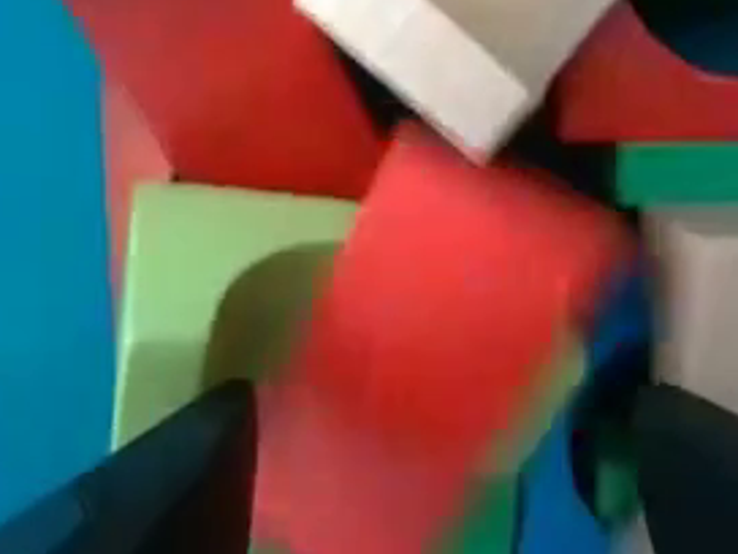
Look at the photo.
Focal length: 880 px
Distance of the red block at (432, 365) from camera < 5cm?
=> no
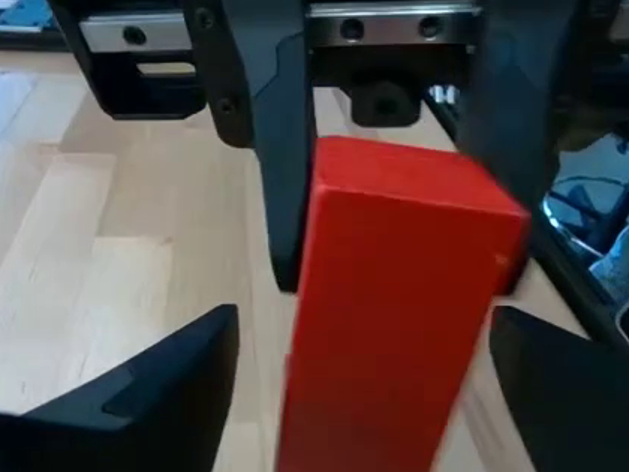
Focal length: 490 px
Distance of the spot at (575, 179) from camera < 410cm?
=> yes
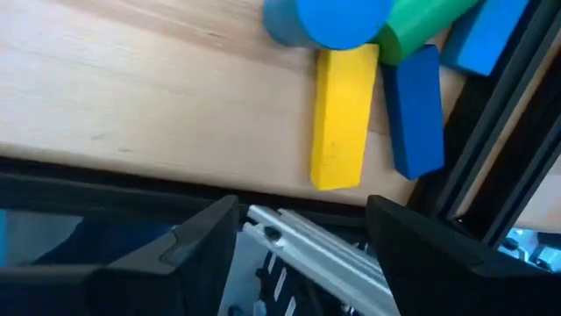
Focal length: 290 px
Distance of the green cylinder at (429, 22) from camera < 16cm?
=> yes
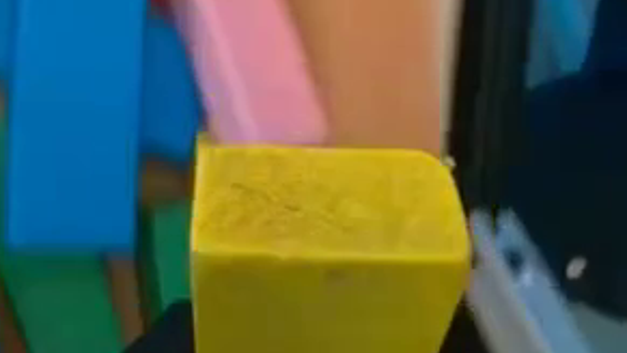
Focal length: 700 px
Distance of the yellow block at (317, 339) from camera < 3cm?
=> no
